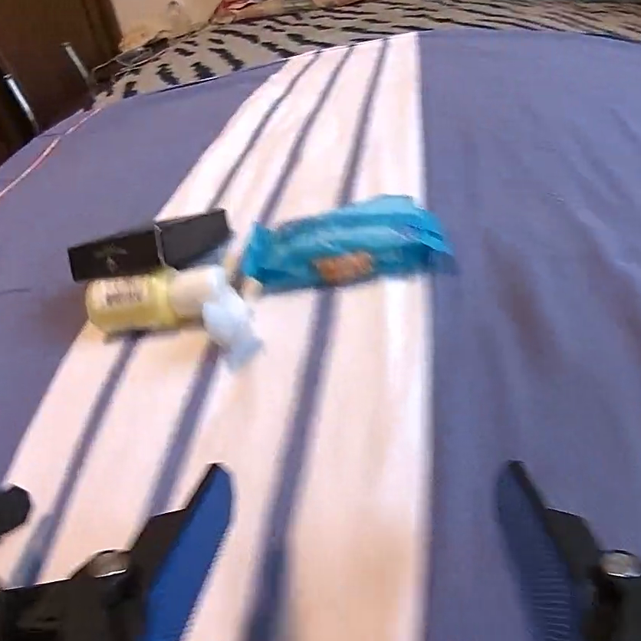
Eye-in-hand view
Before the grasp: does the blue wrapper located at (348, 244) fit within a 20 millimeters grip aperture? no
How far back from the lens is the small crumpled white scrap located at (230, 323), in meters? 0.20 meters
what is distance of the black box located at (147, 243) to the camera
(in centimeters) 21 centimeters
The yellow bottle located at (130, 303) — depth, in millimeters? 219 millimeters
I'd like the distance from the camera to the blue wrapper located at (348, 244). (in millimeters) 216 millimeters
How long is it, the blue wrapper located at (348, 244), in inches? 4 inches
